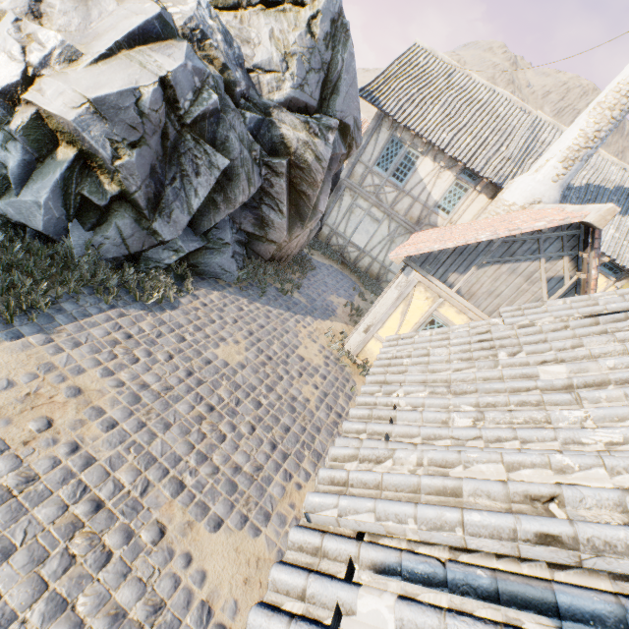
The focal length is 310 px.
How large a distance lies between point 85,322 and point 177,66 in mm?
5317

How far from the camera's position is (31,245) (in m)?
5.84

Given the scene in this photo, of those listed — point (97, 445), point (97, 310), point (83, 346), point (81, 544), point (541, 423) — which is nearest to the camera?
point (541, 423)

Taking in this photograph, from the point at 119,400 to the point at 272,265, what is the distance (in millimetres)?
6489

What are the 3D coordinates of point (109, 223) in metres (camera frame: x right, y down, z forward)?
(-4.32, -1.92, 6.64)

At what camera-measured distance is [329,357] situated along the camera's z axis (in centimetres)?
839

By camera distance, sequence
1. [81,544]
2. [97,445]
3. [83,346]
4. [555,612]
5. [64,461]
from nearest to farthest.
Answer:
[555,612] < [81,544] < [64,461] < [97,445] < [83,346]

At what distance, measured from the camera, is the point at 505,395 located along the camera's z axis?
2330 mm

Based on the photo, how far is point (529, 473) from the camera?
1.53 meters

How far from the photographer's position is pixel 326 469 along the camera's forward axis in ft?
6.22

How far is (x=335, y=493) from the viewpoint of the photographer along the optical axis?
5.63ft

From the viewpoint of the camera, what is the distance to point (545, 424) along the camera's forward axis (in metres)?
2.03

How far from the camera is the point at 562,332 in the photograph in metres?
2.79

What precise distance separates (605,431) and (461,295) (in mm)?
5864

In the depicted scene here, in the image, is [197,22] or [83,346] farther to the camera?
[197,22]

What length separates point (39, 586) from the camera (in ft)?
9.94

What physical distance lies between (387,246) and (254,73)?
8099 mm

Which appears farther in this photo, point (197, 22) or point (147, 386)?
point (197, 22)

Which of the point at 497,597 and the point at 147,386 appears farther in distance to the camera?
the point at 147,386

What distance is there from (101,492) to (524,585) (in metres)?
4.39

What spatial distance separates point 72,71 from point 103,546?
7.78 meters

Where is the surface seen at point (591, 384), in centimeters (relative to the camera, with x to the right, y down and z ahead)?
(192, 49, 218)

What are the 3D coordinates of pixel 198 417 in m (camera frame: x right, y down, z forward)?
(-1.92, 1.69, 5.18)
